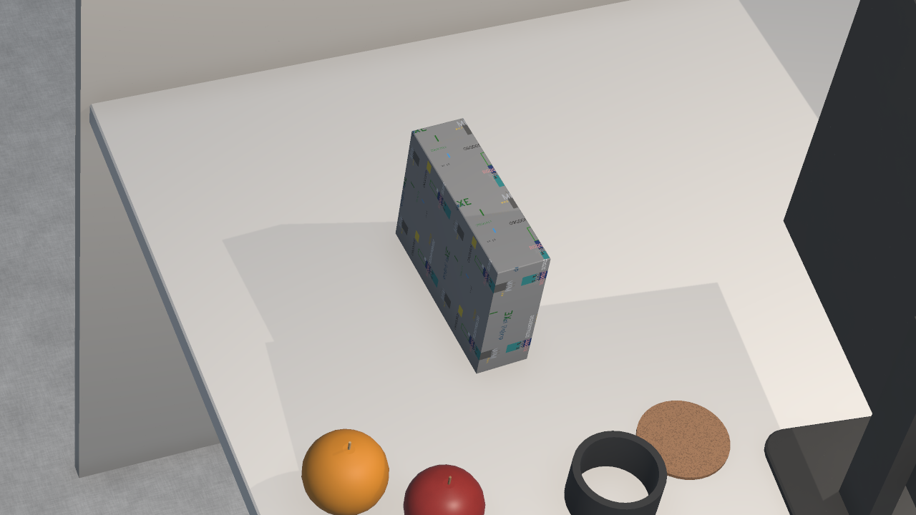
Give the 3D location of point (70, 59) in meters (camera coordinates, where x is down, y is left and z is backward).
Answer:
(-0.300, 0.584, -3.482)

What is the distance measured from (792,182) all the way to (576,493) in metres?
0.533

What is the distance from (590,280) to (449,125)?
235 millimetres

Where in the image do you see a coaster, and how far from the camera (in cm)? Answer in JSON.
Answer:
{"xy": [685, 438], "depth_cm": 227.7}

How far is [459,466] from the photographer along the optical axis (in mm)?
2226

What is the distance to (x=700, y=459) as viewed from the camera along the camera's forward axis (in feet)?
7.423

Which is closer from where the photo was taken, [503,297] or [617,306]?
[503,297]

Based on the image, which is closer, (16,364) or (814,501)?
(814,501)

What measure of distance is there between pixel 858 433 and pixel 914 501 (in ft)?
0.522

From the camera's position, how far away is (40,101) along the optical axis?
3.416 metres

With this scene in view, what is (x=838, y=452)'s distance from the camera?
7.488 ft

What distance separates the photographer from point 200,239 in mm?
2372

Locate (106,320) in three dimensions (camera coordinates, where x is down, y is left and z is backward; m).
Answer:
(0.075, 0.421, -2.765)

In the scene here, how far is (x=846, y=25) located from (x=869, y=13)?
1.959ft

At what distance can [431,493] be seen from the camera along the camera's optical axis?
2119 millimetres

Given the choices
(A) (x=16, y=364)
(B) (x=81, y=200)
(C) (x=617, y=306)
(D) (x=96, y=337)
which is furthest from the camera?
(A) (x=16, y=364)

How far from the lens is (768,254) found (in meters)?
2.458

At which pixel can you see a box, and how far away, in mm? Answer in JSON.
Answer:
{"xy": [471, 245], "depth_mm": 2228}

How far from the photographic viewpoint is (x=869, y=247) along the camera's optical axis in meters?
2.181
